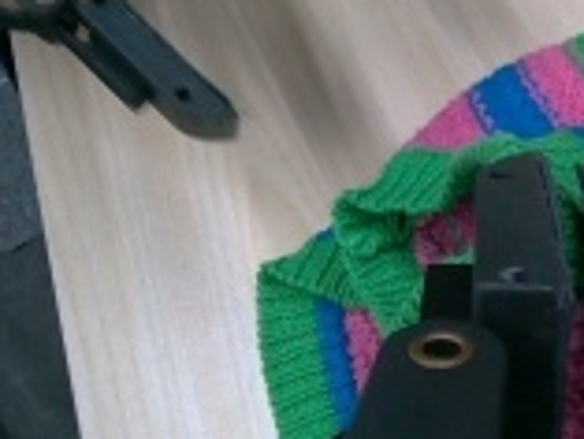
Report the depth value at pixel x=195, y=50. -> 297 millimetres.
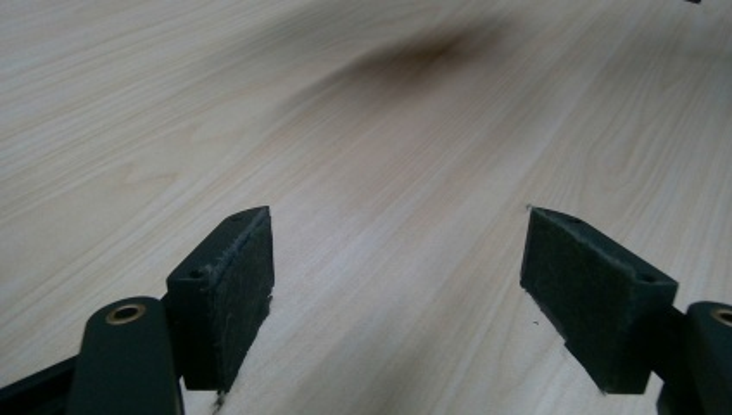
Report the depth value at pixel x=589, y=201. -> 185 millimetres.
